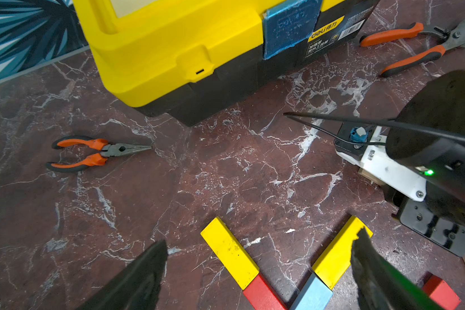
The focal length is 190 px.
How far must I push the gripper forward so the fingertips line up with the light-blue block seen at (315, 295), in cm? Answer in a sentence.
The axial distance from the jaws to the light-blue block seen at (315, 295) is 7.1 centimeters.
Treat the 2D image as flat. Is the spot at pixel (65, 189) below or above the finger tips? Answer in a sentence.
The spot at pixel (65, 189) appears above the finger tips in the 2D image.
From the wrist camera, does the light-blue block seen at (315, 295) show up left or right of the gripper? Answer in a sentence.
The light-blue block seen at (315, 295) is positioned to the gripper's right.
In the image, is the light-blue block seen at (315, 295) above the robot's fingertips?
No.
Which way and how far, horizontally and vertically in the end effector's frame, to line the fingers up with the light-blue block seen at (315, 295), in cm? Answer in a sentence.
The in-plane displacement from the gripper axis to the light-blue block seen at (315, 295) amounts to 7.4 centimeters to the right and 19.0 centimeters down.
